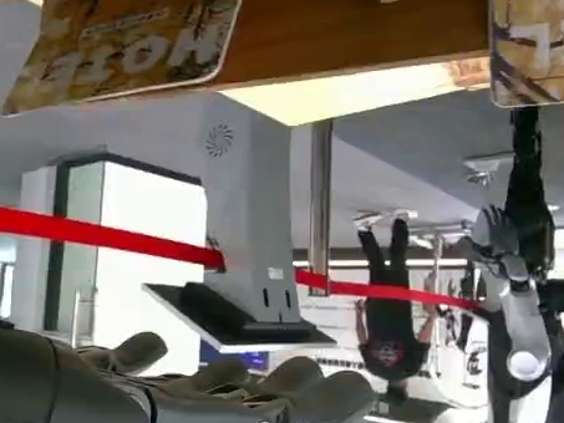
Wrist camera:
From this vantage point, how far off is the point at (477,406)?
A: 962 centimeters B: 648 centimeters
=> B
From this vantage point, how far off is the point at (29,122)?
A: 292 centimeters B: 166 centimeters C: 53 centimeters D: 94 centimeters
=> A
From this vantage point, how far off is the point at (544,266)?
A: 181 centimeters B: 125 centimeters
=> A
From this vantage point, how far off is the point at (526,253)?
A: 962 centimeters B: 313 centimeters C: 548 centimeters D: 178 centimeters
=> D
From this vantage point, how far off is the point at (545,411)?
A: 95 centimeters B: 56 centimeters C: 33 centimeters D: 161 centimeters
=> D
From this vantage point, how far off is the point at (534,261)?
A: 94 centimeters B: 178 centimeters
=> B
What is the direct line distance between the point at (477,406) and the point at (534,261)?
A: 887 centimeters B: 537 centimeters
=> B
